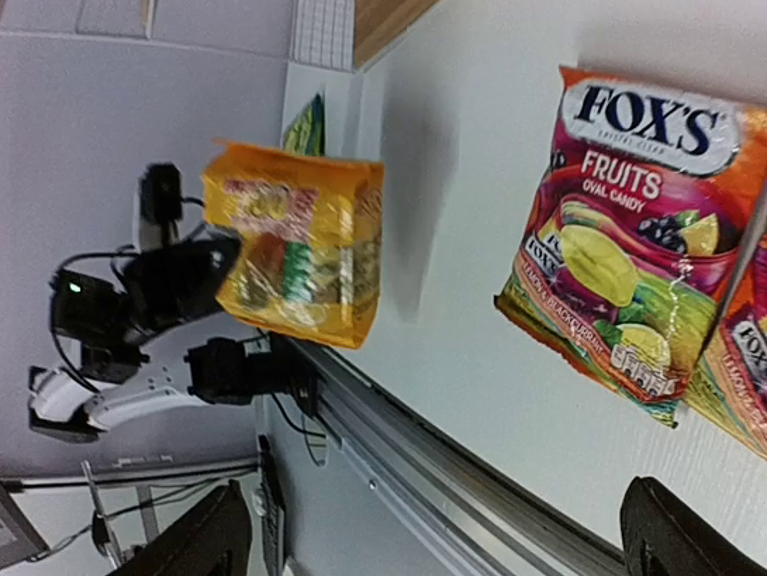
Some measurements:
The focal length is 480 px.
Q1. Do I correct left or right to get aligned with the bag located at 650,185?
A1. right

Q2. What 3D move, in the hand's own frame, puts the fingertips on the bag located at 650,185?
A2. 9.3 centimeters to the right / 3.6 centimeters up / 12.5 centimeters forward

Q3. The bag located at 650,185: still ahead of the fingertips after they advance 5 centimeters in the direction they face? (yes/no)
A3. yes

